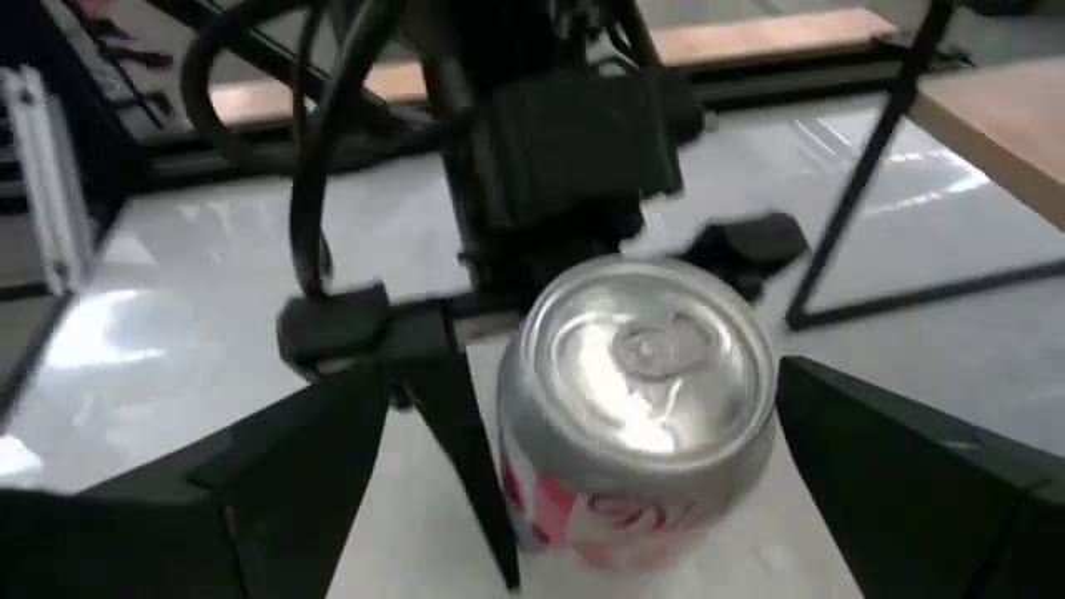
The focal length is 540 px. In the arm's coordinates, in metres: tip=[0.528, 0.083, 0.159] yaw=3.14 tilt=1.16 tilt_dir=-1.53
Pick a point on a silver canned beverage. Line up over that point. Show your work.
Silver canned beverage: at (638, 368)
Where the gripper would land: (582, 390)
Offset right in the picture ≈ 0.011 m
Offset up in the picture ≈ 0.001 m
Picture right, in the arm's axes = (cos(yaw), sin(yaw)) = (cos(3.14), sin(3.14)) = (-1.000, 0.002)
Picture up, in the arm's axes = (-sin(yaw), cos(yaw)) = (-0.002, -1.000)
Move = offset right × picture right + offset up × picture up = 0.011 × (-1.000, 0.002) + 0.001 × (-0.002, -1.000) = (-0.011, -0.001) m
Target = tip + move = (0.528, 0.083) + (-0.011, -0.001) = (0.517, 0.082) m
Distance to move = √((-0.011)² + (-0.001)²) = 0.011 m
Lined up before the move (within 0.02 m)? 0.011 < 0.02, so yes
